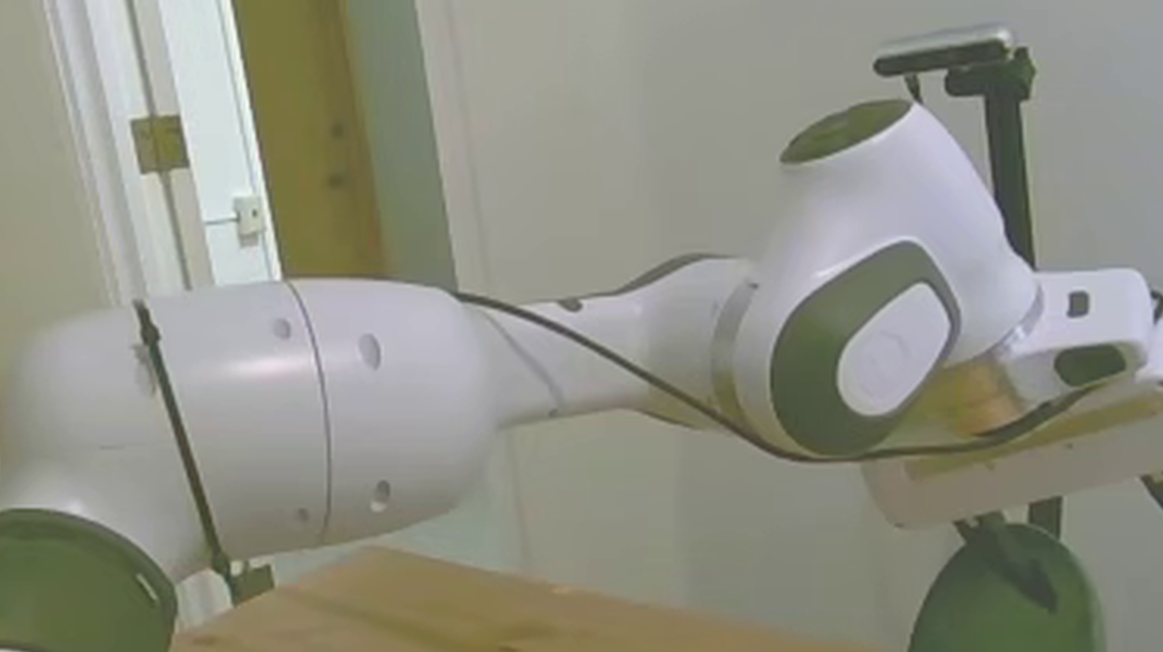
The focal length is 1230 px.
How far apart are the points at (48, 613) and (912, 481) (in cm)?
49.9
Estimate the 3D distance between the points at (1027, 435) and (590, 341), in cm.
24.6
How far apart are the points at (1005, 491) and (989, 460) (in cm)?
2.4
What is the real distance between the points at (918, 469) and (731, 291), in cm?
18.9
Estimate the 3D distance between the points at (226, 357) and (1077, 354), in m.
0.411
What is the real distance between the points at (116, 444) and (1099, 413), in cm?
49.1
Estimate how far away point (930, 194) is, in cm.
58.4
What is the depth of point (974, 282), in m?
0.604
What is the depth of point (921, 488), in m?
0.720
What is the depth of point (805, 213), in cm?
58.3
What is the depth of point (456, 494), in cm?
50.0
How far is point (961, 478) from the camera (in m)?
0.705
